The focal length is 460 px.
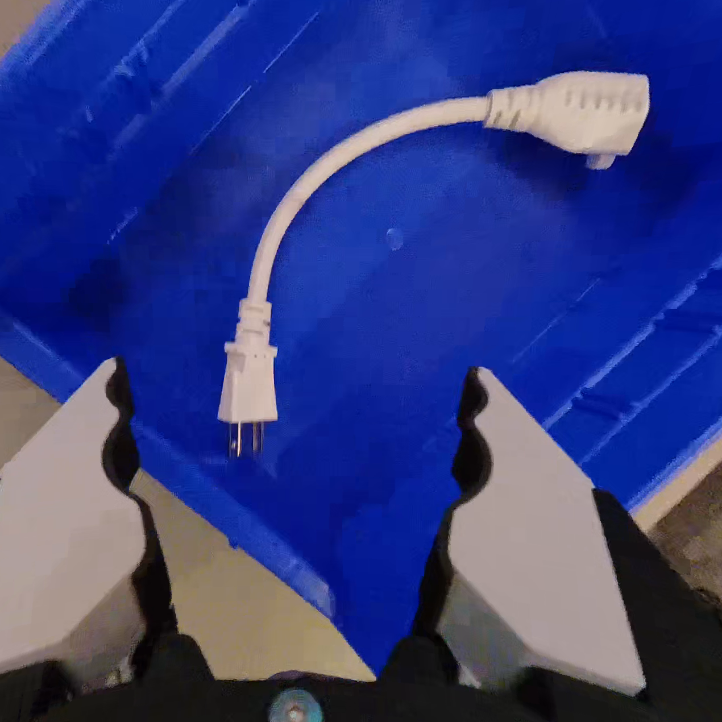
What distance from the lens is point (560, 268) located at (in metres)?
0.257

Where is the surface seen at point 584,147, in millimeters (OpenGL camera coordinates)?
(92, 89, -223)

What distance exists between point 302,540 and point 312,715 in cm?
16.6

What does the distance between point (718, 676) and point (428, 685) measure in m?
0.039

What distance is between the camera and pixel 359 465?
243 millimetres

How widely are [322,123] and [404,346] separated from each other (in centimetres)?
10.9

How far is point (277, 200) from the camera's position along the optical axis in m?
0.214

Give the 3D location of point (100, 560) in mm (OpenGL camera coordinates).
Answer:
(-40, -31, -63)

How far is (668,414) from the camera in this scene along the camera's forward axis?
0.587ft

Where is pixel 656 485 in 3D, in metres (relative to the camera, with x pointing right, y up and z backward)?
(0.094, -0.042, -0.164)

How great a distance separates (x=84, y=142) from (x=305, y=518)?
0.605ft

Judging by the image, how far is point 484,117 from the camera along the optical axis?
21.9cm

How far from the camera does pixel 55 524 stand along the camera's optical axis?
0.067 metres

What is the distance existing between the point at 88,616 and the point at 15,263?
5.62 inches

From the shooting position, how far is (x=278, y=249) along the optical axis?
0.217 meters

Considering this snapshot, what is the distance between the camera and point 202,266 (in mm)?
209

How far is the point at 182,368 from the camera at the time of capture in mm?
211

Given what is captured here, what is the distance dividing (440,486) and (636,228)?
0.166 meters
